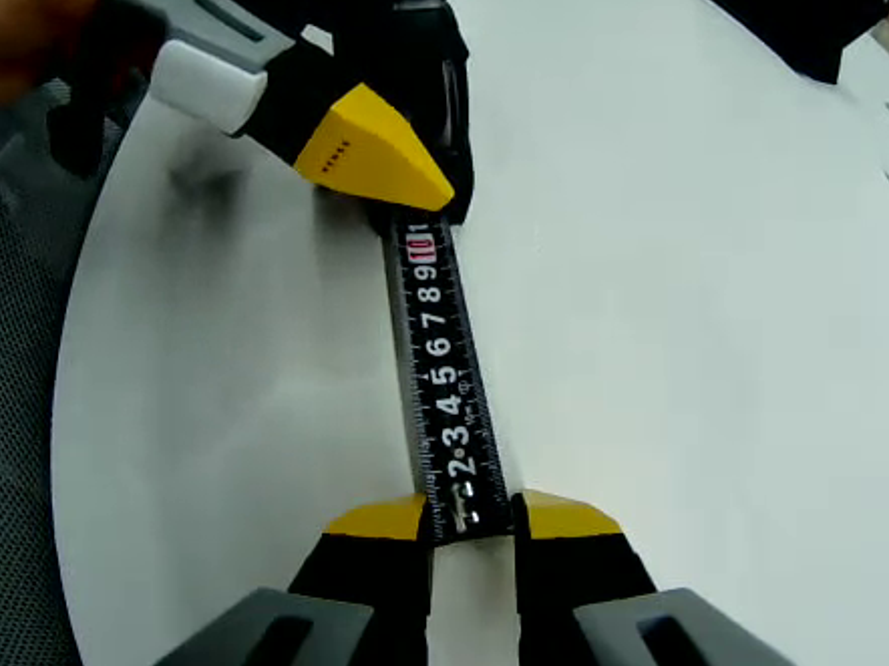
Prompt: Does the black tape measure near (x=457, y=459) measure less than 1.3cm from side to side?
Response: no

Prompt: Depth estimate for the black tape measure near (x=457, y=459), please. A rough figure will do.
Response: It's 0.12m away.

